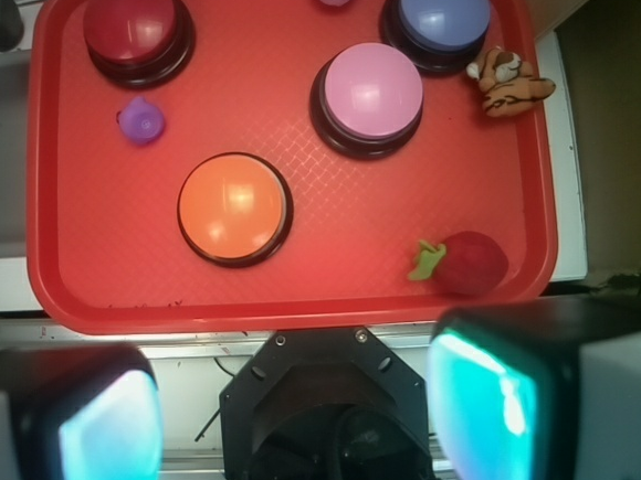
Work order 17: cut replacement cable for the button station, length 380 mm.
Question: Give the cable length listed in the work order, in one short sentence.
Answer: The listed cable length is 380 mm.

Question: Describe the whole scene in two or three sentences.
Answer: A red tray seen from above holds several round push buttons with dark bases, along with a few small toys, including a striped animal figure and a red item with a green top. Parts of a gripper, with glowing blue-green pads, show along the bottom edge of the view.

Question: What depth would a depth sensor at the camera report for the red button @ x=132, y=23 in inches?
Answer: 9.6 inches.

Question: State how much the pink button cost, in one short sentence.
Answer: The photo can't show what the pink button cost.

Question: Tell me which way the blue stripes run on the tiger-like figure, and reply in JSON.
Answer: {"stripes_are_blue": false, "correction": "The stripes on the figure are dark, not blue, and its body is orange-brown."}

